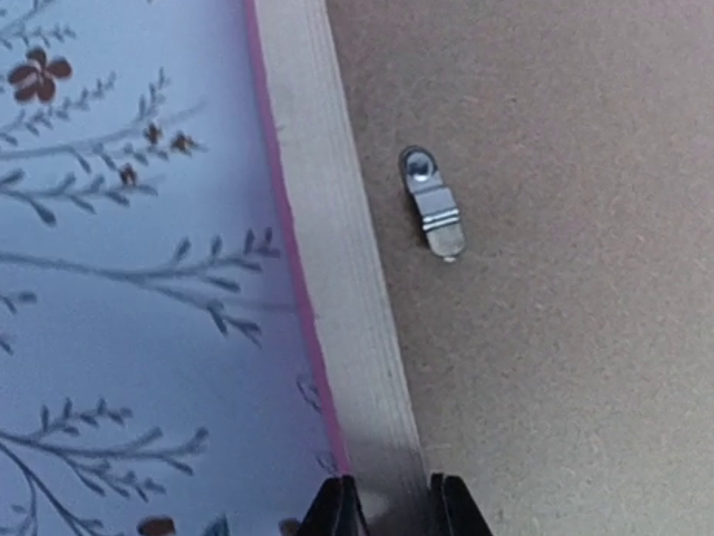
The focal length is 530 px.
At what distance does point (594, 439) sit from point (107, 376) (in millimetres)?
112

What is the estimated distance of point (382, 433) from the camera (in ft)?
0.302

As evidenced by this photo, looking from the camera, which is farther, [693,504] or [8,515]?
[693,504]

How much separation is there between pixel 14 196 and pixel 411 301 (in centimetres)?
8.9

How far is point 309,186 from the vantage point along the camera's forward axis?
0.096 m

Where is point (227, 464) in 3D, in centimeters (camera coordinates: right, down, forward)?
(-2.8, 4.2, 10.6)

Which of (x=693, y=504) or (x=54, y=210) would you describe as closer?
(x=54, y=210)

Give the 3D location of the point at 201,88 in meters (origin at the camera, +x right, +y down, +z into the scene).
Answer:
(-0.034, -0.039, 0.107)

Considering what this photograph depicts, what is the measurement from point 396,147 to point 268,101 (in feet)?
0.096

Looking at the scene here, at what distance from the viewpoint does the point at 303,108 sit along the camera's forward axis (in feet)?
0.323

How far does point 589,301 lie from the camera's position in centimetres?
11.7

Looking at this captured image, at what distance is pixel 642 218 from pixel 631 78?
0.128ft

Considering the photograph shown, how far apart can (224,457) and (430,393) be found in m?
0.046

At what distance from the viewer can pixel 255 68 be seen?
10.3 cm

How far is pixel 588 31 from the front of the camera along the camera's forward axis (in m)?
0.121

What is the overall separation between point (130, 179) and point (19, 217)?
27 millimetres

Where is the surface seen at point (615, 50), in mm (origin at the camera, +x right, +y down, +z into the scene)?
(70, -59, 122)

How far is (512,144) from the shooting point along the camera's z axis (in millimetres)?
115

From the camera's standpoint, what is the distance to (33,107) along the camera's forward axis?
0.322 ft

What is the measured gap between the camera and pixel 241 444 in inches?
4.23
